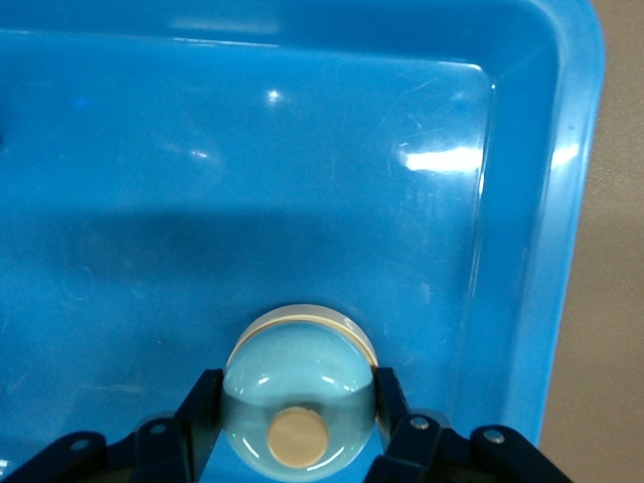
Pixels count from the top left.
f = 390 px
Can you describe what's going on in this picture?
A black two-fingered gripper is around a rounded, translucent pale teal object with a cream rim and a tan circle on it. Below it is a shiny blue plastic tray with some scuffs and bright reflections. A plain brown surface shows along the right side.

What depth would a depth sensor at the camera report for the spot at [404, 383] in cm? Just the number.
16.8

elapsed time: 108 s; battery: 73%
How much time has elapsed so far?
108 s

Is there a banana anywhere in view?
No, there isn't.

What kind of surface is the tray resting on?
It's on a plain brown or tan surface.

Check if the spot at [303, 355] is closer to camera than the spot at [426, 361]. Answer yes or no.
Yes

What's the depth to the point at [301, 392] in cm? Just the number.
12.4

